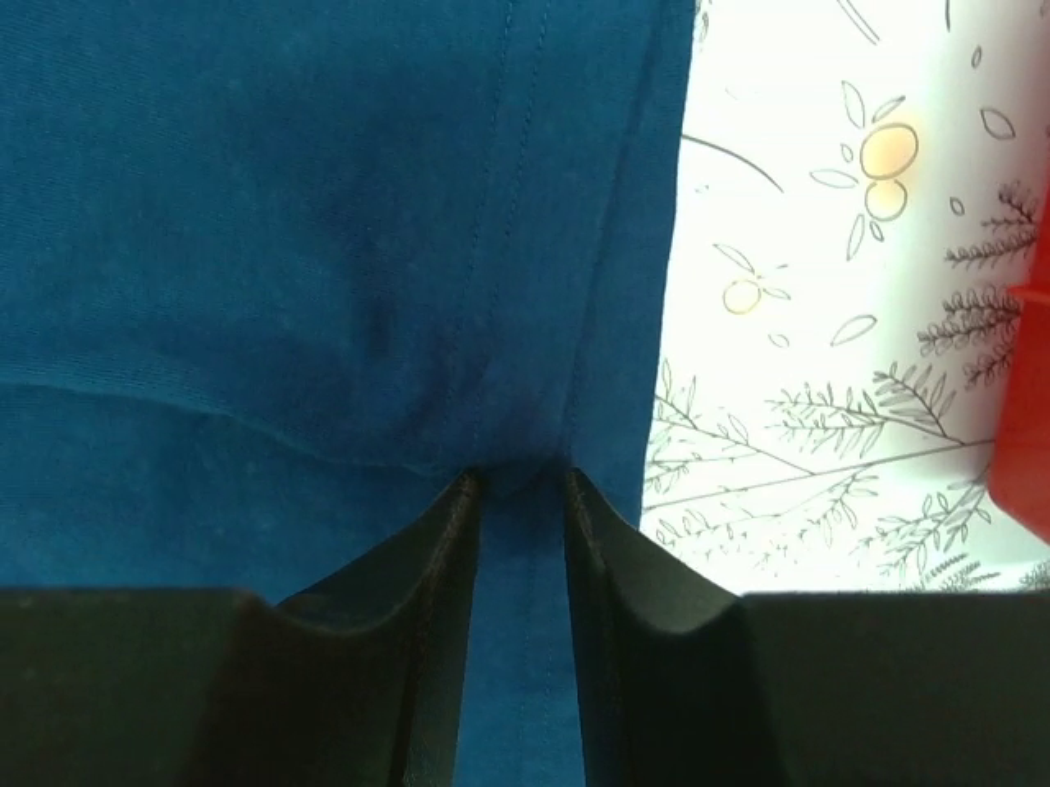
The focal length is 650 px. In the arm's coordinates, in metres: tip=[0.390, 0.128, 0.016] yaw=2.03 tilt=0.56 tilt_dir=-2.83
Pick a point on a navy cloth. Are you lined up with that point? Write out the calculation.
Navy cloth: pixel (333, 253)
Going straight down, the gripper lands at: (518, 478)
Error right in the picture ≈ -0.038 m
Error up in the picture ≈ 0.052 m
Picture right, in the arm's axes = (cos(yaw), sin(yaw)) = (cos(2.03), sin(2.03)) = (-0.443, 0.896)
Picture up, in the arm's axes = (-sin(yaw), cos(yaw)) = (-0.896, -0.443)
Move = error right · picture right + error up · picture up = -0.038 · (-0.443, 0.896) + 0.052 · (-0.896, -0.443) = (-0.030, -0.057) m
Goal = tip + move = (0.390, 0.128) + (-0.030, -0.057) = (0.360, 0.071) m
Distance to move = √((-0.030)² + (-0.057)²) = 0.064 m
Lined up (within 0.02 m)? 0.064 ≥ 0.02, so no
